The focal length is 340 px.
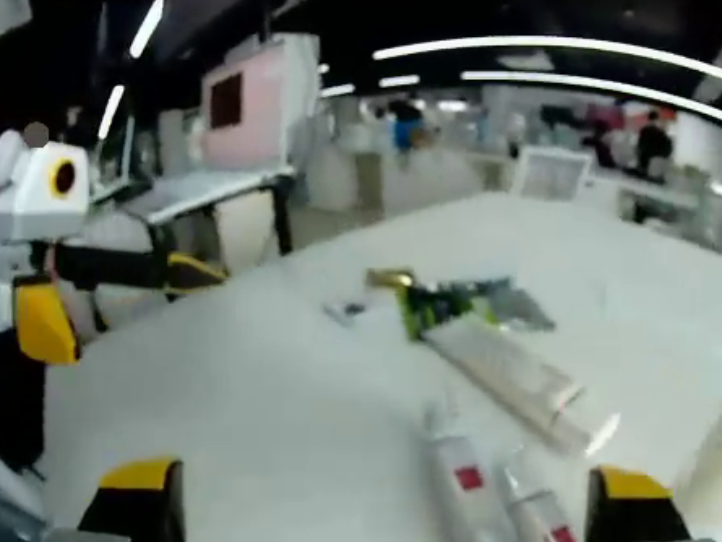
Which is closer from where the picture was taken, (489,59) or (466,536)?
(466,536)

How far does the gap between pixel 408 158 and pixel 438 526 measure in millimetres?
2889

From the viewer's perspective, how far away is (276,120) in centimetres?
53.6

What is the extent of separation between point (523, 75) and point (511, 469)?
469.9cm

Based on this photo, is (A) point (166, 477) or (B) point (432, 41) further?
(B) point (432, 41)

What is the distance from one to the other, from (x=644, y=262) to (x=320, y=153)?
3.67 metres

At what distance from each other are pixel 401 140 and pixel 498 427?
3.02 metres

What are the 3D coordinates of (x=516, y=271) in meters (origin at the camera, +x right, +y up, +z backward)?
(0.219, 0.002, -0.453)

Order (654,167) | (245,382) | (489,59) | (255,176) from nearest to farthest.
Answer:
(245,382) → (255,176) → (654,167) → (489,59)

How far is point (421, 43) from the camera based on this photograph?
3.84m

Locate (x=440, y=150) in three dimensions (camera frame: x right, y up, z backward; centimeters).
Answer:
(61.8, 97.9, -259.1)

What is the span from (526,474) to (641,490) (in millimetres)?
108

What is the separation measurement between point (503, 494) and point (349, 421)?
12.2cm

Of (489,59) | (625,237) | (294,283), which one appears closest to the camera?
(294,283)

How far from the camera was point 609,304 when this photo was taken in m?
0.35

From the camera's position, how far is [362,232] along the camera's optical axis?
64.9 centimetres

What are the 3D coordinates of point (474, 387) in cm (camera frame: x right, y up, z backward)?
(9.0, -9.1, -25.2)

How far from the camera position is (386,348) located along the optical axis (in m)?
0.31

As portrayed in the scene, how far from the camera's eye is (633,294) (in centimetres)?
37.2

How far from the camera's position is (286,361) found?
29.9cm

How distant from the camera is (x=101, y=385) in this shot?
0.27 meters

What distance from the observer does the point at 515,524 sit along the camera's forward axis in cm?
12.0

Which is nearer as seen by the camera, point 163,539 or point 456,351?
point 163,539
